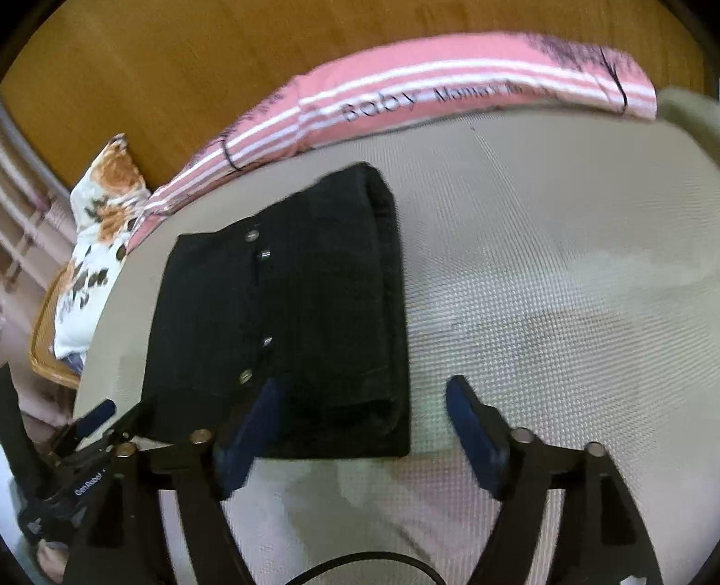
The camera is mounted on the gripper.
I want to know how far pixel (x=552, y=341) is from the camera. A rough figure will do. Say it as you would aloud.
fourteen centimetres
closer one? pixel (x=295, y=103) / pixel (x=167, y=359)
pixel (x=167, y=359)
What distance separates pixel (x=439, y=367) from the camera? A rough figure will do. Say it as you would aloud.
sixteen centimetres
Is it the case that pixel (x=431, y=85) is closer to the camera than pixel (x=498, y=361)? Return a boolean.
false
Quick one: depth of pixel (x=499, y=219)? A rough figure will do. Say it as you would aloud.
nineteen centimetres
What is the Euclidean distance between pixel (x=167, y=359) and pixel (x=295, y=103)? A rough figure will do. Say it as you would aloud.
thirty-three centimetres
